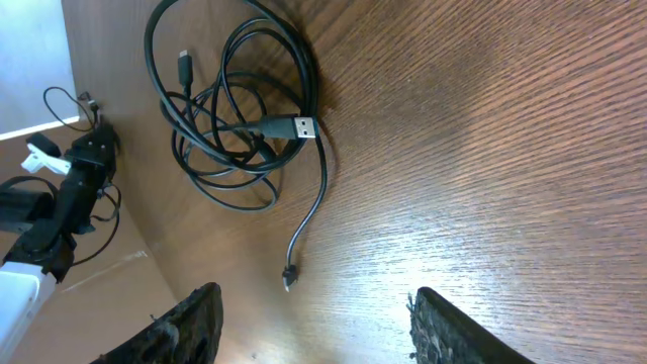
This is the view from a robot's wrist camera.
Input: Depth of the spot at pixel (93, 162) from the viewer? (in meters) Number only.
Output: 0.562
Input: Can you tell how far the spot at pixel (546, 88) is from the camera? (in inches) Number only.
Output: 4.5
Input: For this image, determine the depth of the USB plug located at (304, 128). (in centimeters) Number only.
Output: 19.2
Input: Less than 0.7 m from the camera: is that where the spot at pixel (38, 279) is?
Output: yep
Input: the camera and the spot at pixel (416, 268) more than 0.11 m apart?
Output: yep
